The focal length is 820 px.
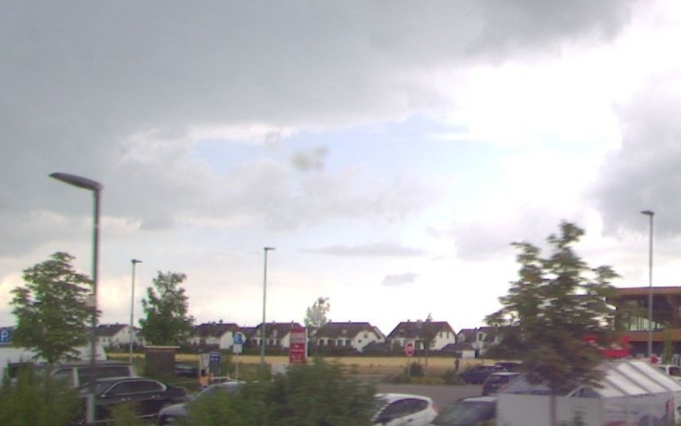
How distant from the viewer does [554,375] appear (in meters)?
13.1

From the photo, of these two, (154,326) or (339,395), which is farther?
(154,326)

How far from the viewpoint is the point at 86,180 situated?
1354 centimetres

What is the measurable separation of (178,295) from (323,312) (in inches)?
529

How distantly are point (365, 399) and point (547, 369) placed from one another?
3.08m

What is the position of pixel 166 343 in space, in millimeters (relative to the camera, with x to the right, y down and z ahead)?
(-11496, 8680, 59083)

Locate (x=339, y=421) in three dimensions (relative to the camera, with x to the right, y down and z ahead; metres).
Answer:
(-0.01, 3.27, 13.51)

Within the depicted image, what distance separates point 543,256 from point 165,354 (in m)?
37.9

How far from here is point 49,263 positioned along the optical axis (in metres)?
23.7

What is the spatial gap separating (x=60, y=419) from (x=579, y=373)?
40.7 ft

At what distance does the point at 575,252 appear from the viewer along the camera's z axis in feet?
46.5

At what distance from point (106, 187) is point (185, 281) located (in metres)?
46.6

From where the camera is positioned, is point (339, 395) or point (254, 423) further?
point (254, 423)

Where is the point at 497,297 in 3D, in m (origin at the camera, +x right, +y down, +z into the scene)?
(2.50, 1.28, 12.92)

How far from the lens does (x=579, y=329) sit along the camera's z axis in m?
12.9

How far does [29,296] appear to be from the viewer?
2330 centimetres

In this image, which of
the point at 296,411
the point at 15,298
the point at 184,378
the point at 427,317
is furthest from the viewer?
the point at 427,317

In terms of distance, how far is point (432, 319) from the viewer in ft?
258

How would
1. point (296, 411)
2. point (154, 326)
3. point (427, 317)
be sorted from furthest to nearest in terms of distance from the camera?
point (427, 317)
point (154, 326)
point (296, 411)

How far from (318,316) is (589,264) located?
183 ft

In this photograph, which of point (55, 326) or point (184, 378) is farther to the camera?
point (184, 378)

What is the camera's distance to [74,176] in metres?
13.4

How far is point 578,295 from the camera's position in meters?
12.7
